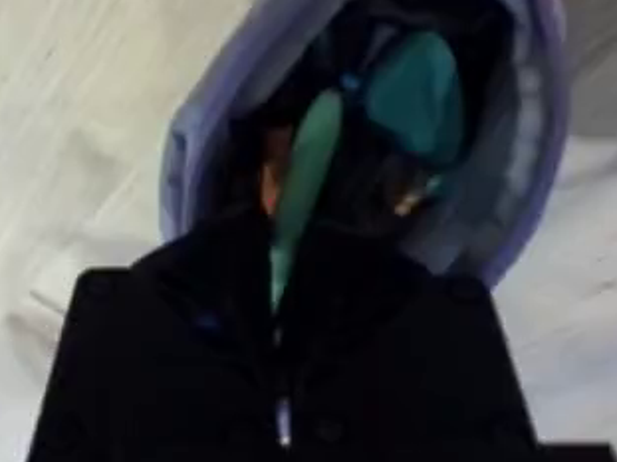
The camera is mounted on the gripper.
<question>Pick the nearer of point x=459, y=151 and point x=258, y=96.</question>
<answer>Point x=258, y=96.</answer>
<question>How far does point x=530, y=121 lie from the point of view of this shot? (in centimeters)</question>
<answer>Approx. 20.6 centimetres.</answer>
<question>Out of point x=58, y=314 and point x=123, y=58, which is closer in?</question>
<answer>Point x=123, y=58.</answer>
